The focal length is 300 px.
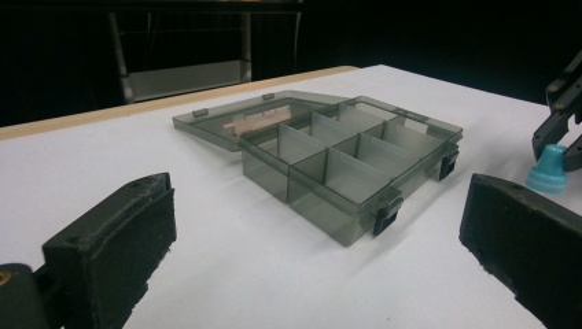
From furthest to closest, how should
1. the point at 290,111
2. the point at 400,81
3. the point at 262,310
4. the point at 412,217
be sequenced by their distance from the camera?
the point at 400,81, the point at 290,111, the point at 412,217, the point at 262,310

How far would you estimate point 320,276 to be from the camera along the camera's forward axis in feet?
0.64

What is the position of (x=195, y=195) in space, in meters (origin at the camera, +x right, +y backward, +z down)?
(-0.082, -0.256, 0.026)

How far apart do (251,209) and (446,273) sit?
15.0cm

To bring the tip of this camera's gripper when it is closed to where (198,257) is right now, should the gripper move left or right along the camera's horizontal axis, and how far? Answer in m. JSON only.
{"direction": "left", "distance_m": 0.072}

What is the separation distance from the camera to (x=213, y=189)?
26.4cm

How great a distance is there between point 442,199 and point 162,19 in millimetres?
1315

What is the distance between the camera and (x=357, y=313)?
17.3cm

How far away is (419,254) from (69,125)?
1.449 ft

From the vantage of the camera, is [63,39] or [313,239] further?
[63,39]

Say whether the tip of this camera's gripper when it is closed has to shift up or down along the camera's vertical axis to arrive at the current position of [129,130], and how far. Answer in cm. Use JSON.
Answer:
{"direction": "up", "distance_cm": 4.7}

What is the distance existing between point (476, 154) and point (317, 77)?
0.34m

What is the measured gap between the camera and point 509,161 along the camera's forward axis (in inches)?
13.64

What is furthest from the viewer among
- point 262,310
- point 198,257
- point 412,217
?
point 412,217

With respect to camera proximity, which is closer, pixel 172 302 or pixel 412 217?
pixel 172 302

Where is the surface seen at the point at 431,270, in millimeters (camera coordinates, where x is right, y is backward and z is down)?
(96, -203, 73)

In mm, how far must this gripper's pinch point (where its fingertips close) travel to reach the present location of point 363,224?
113

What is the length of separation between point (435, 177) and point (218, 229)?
0.22 meters

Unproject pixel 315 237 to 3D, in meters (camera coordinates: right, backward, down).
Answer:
(0.018, -0.223, 0.055)

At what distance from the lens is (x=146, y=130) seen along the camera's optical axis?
0.35 m

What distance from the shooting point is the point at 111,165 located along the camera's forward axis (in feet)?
0.94

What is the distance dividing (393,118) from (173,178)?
23.8cm

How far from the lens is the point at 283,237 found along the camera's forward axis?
0.726 ft

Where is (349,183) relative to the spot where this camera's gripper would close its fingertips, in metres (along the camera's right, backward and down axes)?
(0.040, -0.140, 0.008)

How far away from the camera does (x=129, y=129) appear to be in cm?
35.2

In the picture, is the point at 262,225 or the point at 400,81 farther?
the point at 400,81

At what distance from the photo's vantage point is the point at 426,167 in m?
0.26
